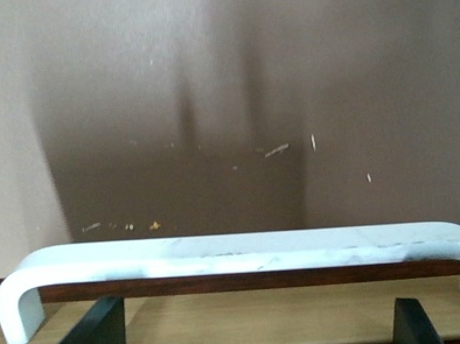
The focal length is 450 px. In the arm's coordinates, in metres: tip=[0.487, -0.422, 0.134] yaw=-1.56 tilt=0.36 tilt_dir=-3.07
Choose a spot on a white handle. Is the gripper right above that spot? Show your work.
White handle: pixel (160, 258)
Where the gripper would land: (264, 139)
Error right in the image ≈ -0.035 m
Error up in the image ≈ 0.018 m, ignoring height (the point only appears below the landing spot because of the viewpoint)
Image right, in the arm's axes = (cos(yaw), sin(yaw)) = (cos(-1.56), sin(-1.56)) = (0.011, -1.000)
Image up, in the arm's axes = (-sin(yaw), cos(yaw)) = (1.000, 0.011)
Move = error right · image right + error up · image up = -0.035 · (0.011, -1.000) + 0.018 · (1.000, 0.011) = (0.018, 0.035) m
New position = tip + move = (0.487, -0.422) + (0.018, 0.035) = (0.505, -0.387) m
Distance to move = √(0.018² + 0.035²) = 0.039 m
Lined up (within 0.02 m)? 0.039 ≥ 0.02, so no
